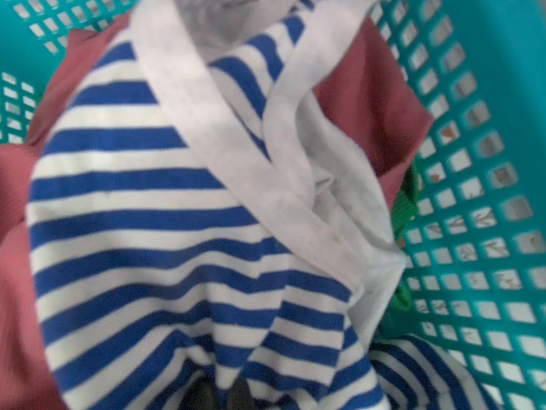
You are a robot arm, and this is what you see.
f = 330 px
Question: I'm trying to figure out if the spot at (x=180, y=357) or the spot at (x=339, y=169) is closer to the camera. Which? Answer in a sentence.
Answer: Out of the spot at (x=180, y=357) and the spot at (x=339, y=169), closest to the camera is the spot at (x=180, y=357).

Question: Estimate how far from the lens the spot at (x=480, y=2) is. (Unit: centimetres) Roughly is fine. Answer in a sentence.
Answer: The camera sees the spot at (x=480, y=2) at a depth of 12 cm.

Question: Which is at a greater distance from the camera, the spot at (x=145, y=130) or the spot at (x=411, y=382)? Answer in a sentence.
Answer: Ranking the spot at (x=145, y=130) and the spot at (x=411, y=382) by depth, the farther comes out as the spot at (x=411, y=382).

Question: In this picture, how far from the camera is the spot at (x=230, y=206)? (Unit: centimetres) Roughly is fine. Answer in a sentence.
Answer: The distance from the camera to the spot at (x=230, y=206) comes out to 9 cm.

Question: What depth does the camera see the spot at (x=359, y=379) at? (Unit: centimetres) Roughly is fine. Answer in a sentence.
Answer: The distance between the lens and the spot at (x=359, y=379) is 10 cm.

